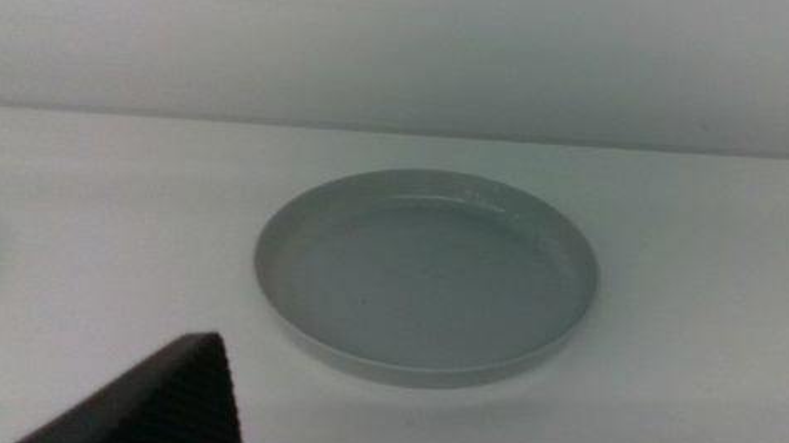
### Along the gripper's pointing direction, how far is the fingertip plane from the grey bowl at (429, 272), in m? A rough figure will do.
0.29 meters

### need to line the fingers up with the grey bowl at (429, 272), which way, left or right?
left

